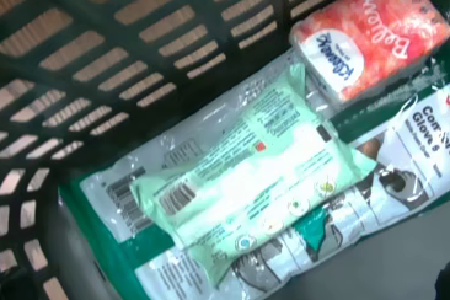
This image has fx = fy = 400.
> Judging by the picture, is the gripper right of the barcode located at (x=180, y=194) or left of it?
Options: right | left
right
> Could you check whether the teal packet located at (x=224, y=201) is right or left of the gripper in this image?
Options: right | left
left
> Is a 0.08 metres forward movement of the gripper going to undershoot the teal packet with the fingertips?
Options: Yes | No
Yes
